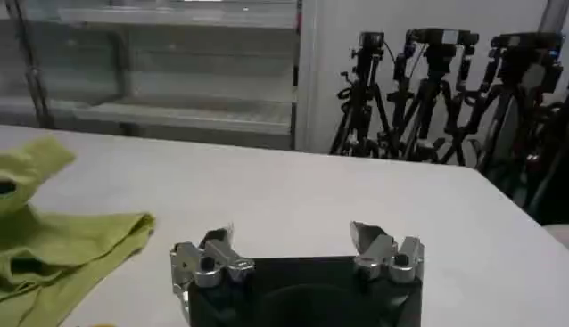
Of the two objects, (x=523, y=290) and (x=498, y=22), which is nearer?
(x=523, y=290)

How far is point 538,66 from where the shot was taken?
1.02 meters

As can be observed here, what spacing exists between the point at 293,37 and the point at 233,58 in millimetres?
299

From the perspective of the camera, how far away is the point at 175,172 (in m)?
0.53

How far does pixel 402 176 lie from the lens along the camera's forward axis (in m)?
0.55

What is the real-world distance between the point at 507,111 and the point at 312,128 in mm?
833

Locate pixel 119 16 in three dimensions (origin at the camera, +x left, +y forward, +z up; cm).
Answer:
(58.7, 105.5, 52.1)

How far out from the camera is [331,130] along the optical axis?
5.095 ft

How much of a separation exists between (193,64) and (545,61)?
4.508ft

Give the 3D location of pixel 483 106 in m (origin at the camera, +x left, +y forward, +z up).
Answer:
(-0.806, 1.179, 0.230)

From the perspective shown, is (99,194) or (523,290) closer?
(523,290)

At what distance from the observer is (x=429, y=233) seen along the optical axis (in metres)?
0.38

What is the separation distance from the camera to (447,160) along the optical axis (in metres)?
1.28

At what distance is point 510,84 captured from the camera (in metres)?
1.06

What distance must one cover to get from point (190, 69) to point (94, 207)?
1170 millimetres

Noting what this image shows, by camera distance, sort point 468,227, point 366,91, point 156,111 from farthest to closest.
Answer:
point 156,111, point 366,91, point 468,227

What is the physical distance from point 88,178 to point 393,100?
977 mm

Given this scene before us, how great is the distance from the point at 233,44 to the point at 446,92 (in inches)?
36.78

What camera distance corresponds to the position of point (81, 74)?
1469 millimetres

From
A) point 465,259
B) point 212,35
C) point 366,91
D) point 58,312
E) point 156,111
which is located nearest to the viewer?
point 58,312

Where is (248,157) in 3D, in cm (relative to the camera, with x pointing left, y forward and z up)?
(7.4, 60.9, 1.3)

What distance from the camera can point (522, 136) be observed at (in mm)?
1003

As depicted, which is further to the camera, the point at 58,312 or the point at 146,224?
the point at 146,224
